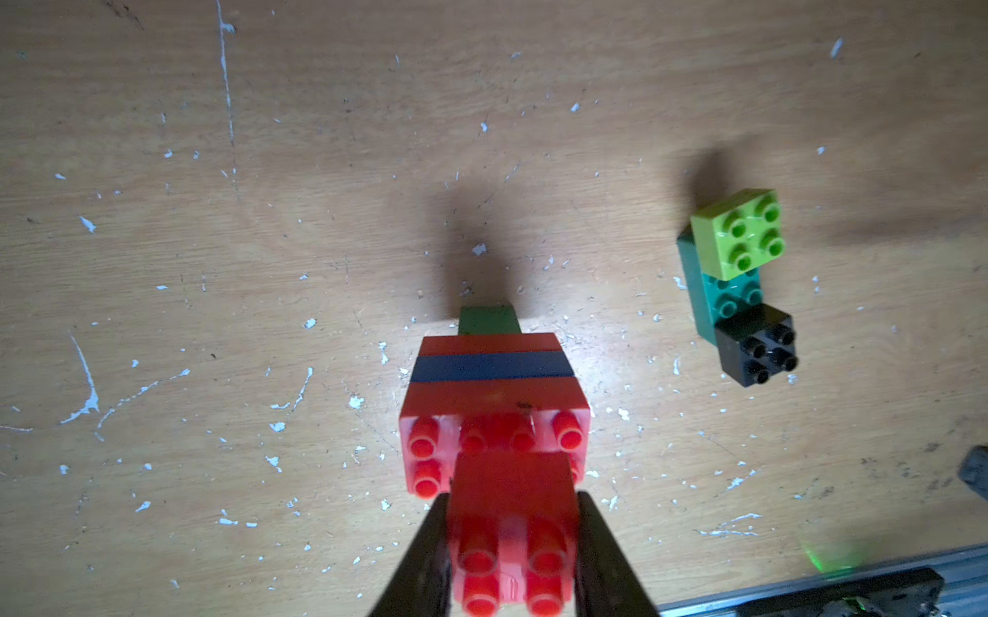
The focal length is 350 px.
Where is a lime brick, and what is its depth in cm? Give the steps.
Pixel: (736, 228)
Edges: (724, 200), (755, 268)
Size in pixels = √((755 - 724)² + (268 - 200)²) = 75 px
Physical size ≈ 3.4 cm
Depth = focal length · physical size / size in pixels = 350 · 3.4 / 75 = 15.9 cm
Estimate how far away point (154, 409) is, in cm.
20.2
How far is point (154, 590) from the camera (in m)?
0.247
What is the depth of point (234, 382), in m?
0.202
